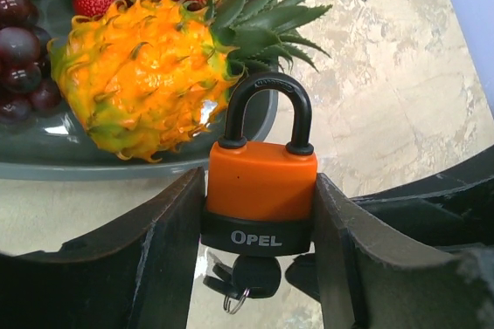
What would the orange Opel padlock measure tip to tip? -> Along its longest axis, the orange Opel padlock measures 2.8 inches.
What's the distance to the grey tray from the camera position? -> In camera coordinates, the grey tray has a depth of 9.4 inches.
How wide is the orange Opel padlock, for grasping purposes? -> For the orange Opel padlock, the width is 1.6 inches.
Please tell me the depth of the orange Opel padlock as seen from the camera. -> The orange Opel padlock is at a depth of 5.0 inches.
